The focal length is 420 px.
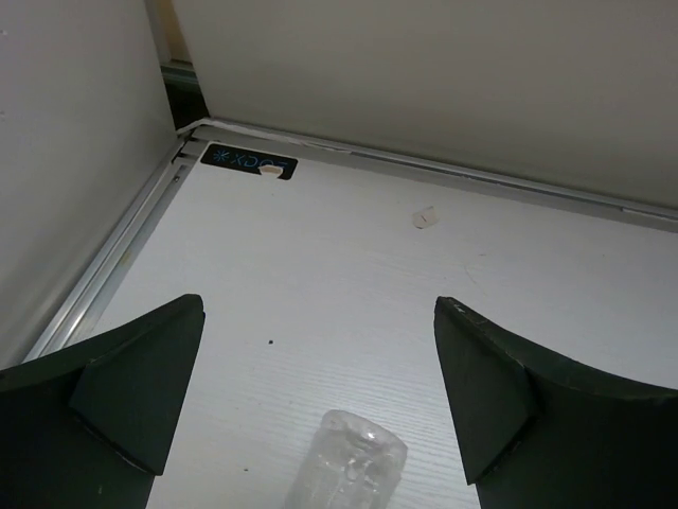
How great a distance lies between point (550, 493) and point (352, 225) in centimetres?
36.7

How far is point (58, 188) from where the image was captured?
0.388 meters

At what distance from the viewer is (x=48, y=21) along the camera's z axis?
1.089 feet

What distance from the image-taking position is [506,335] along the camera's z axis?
0.104 metres

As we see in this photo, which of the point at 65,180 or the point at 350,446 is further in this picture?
the point at 65,180

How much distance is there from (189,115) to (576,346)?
1.711ft

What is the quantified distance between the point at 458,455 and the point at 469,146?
12.83 inches

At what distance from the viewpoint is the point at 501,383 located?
0.090 metres

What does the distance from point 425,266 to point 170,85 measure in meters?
0.387

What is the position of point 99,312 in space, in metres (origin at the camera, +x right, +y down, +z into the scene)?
(-0.213, 0.049, 0.379)

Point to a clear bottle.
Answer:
(350,467)

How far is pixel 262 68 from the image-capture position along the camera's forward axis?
46.5cm

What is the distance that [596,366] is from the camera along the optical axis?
35.0 cm

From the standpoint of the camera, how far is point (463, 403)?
116 millimetres

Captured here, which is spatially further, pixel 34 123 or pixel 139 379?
pixel 34 123

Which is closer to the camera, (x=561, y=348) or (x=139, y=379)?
(x=139, y=379)

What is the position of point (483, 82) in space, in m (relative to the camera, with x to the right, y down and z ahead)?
(0.151, -0.174, 0.408)

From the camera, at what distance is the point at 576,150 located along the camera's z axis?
0.439 metres
